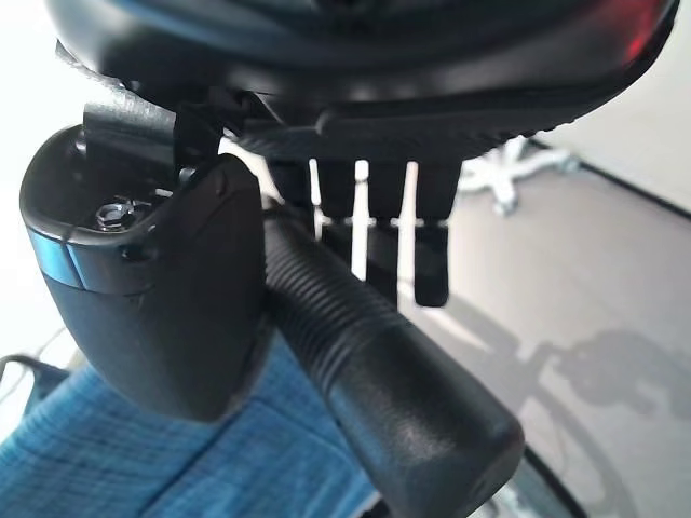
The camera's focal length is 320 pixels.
When you look at this photo, can you tell me which of the two, the spot at pixel (x=501, y=31) or the spot at pixel (x=333, y=294), is positioned farther away from the camera that took it?
(A) the spot at pixel (x=501, y=31) (B) the spot at pixel (x=333, y=294)
Answer: (B) the spot at pixel (x=333, y=294)
Guess how far the spot at pixel (x=139, y=360) is from the lens.
(A) 6.8 centimeters (B) 12.3 centimeters (C) 22.2 centimeters
Answer: (A) 6.8 centimeters
Is the spot at pixel (x=409, y=377) out past 9 centimeters from the camera?
(A) No (B) Yes
Answer: (A) No
